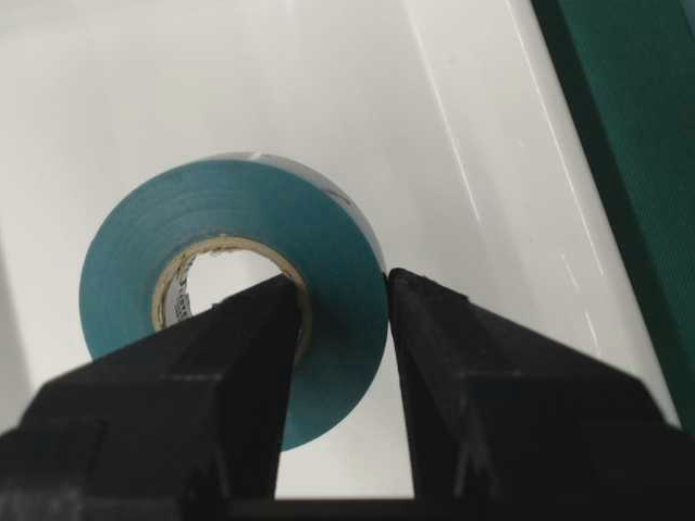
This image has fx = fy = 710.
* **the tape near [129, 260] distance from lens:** 14cm
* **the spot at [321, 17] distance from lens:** 26cm
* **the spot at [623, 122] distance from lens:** 27cm
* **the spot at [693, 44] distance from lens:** 28cm
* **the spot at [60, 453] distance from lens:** 8cm
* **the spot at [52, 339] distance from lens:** 23cm
